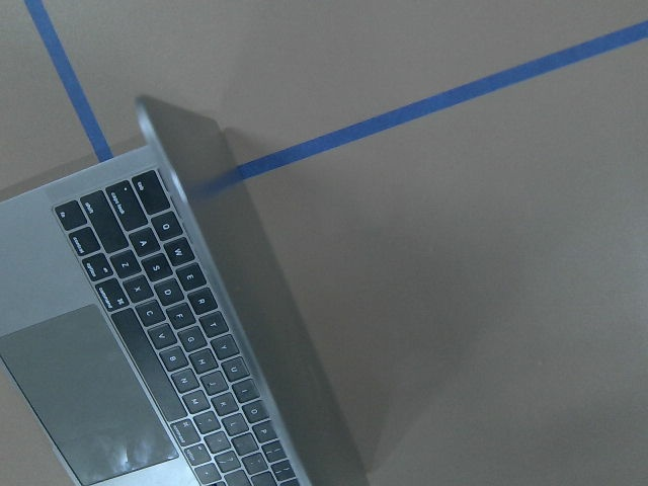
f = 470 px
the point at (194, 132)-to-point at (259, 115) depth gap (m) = 0.05
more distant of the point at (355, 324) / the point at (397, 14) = point at (355, 324)
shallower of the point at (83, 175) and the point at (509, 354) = point at (83, 175)
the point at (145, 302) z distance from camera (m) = 0.30
